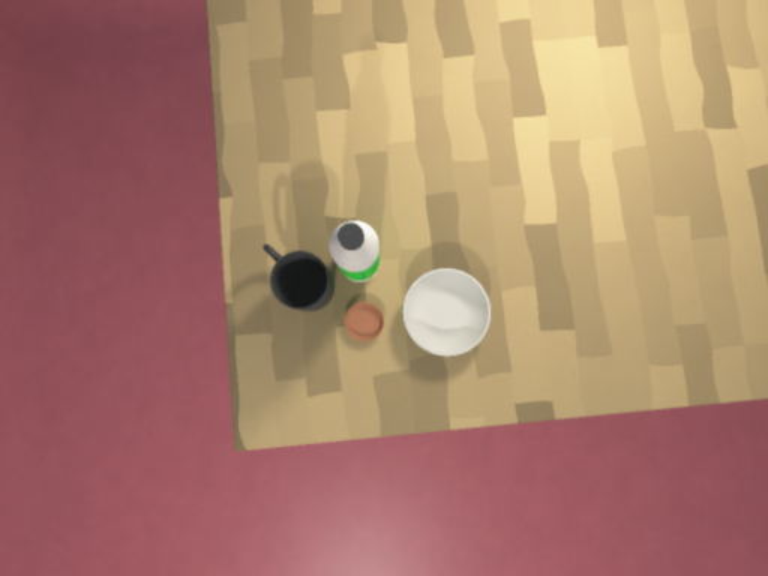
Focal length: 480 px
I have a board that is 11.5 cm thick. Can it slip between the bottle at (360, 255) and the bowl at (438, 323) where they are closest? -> No.
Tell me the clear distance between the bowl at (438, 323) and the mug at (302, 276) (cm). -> 10.3
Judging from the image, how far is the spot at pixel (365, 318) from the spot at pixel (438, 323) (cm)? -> 10.9
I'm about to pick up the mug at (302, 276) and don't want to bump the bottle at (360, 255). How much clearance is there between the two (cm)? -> 1.4
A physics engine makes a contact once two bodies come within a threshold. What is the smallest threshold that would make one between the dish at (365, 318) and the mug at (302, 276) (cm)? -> 3.0
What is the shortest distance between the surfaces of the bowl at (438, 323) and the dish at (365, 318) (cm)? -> 3.4
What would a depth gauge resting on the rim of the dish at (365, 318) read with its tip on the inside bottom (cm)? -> 0.7
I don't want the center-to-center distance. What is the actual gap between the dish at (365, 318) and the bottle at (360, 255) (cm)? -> 3.1
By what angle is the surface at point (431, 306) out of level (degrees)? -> 2
